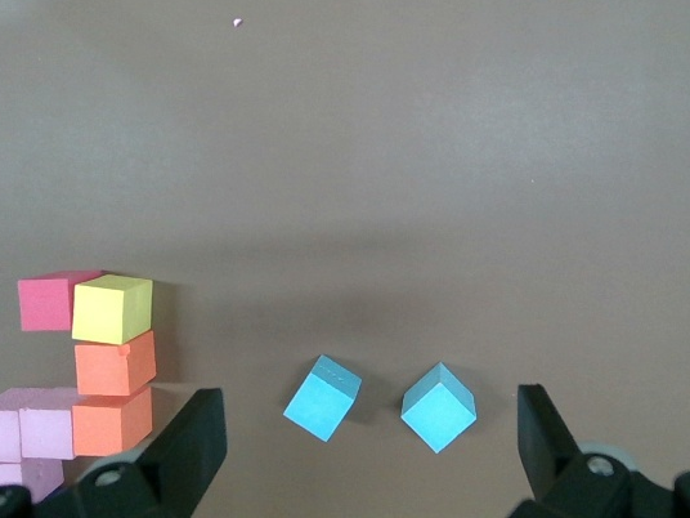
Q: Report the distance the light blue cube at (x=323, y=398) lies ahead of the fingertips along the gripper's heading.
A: Around 37.2 cm
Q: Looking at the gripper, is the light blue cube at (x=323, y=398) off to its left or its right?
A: Left
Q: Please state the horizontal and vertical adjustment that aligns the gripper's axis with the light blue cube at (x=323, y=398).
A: Left: 7.7 cm, down: 19.4 cm
